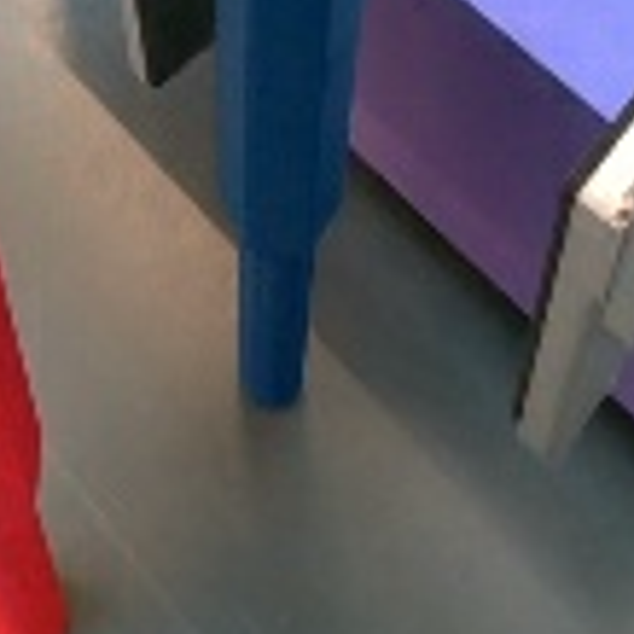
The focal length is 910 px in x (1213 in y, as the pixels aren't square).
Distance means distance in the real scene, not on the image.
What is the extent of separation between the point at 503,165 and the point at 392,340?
0.129 ft

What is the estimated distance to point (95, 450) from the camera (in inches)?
7.59

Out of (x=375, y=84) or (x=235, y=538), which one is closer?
(x=235, y=538)

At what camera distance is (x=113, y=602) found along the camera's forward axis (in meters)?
0.178

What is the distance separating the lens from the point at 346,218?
0.745 feet

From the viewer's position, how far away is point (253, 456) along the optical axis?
195 mm

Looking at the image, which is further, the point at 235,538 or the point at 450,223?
the point at 450,223

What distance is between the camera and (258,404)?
200 millimetres

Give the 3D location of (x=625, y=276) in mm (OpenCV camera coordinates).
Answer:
(39, -4, 117)

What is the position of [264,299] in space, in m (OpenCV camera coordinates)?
(-0.010, -0.002, 0.175)

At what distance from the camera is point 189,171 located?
0.230 meters

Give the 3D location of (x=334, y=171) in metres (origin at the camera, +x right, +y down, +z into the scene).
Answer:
(0.003, -0.019, 0.158)

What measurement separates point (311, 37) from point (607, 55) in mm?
75

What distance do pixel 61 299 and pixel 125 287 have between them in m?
0.015

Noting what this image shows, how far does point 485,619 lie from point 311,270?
2.54 inches

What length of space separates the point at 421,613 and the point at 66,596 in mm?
71

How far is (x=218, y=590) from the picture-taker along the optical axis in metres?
0.181

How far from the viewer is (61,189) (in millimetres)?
224

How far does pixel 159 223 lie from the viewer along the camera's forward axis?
22.1cm

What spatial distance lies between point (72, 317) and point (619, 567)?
12.8 cm

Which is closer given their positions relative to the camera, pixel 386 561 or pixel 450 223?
pixel 386 561
